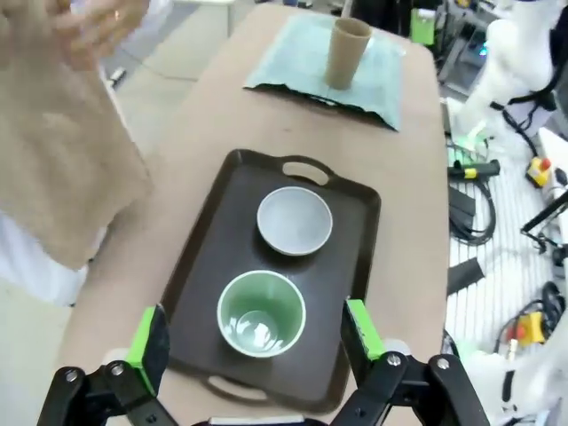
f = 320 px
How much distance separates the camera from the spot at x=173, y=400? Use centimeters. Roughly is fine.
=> Around 39 cm.
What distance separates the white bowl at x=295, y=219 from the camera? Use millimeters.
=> Around 525 mm.
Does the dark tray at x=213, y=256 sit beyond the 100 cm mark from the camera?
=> No.
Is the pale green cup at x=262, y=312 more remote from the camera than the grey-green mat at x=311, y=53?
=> No.
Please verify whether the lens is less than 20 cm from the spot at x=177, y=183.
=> No.
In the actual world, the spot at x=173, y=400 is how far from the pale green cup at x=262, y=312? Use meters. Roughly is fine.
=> Around 0.19 m.
